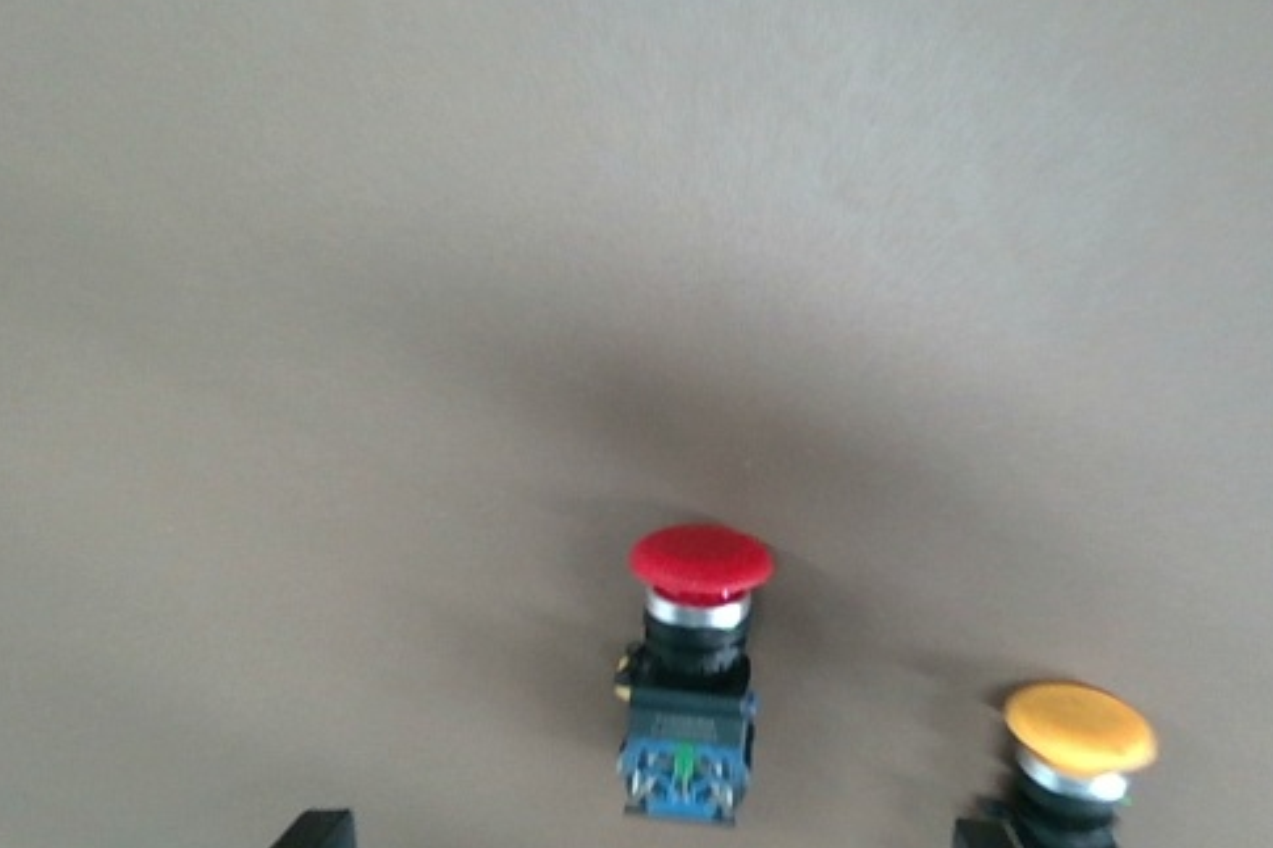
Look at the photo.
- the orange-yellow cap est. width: 41 millimetres
